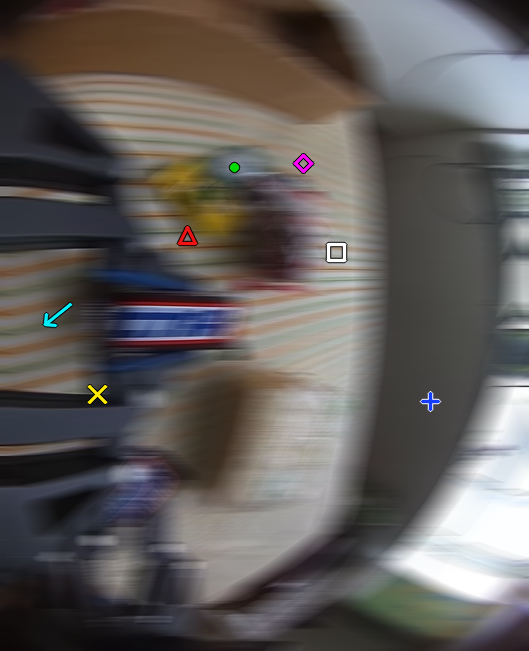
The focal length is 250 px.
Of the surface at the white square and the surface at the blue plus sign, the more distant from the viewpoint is the surface at the blue plus sign.
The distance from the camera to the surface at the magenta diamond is 166 millimeters.
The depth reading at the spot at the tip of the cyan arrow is 90 millimeters.
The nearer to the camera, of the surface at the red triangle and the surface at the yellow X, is the surface at the yellow X.
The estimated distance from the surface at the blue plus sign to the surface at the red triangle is 675 millimeters.
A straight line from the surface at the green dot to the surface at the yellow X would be 136 millimeters long.
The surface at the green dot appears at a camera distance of 129 millimeters.
